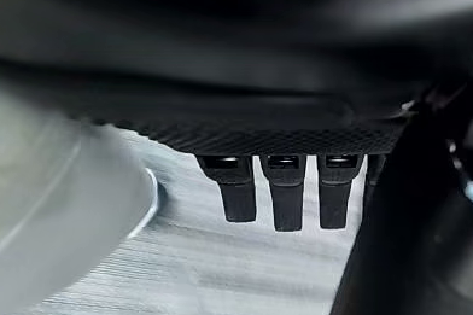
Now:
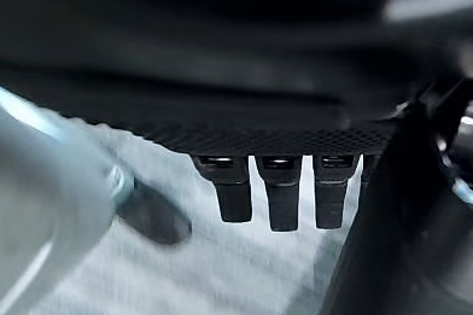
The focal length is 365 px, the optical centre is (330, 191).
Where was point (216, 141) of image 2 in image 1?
on the gripper
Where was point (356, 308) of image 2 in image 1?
on the gripper
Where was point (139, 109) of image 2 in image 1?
on the gripper
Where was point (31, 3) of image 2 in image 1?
on the gripper
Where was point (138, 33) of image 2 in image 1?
on the gripper
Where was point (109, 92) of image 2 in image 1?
on the gripper
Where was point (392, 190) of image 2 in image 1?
on the gripper
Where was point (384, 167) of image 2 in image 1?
on the gripper
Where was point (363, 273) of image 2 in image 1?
on the gripper
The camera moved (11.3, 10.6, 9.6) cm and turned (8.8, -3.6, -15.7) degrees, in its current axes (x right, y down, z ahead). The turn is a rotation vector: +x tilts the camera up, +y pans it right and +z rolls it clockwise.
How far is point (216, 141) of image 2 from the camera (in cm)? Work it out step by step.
In image 1: it moves with the camera, so can't triangulate
Depth by eye ≈ 8.4 cm
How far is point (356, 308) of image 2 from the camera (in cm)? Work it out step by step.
In image 1: it moves with the camera, so can't triangulate
Depth by eye ≈ 7.0 cm
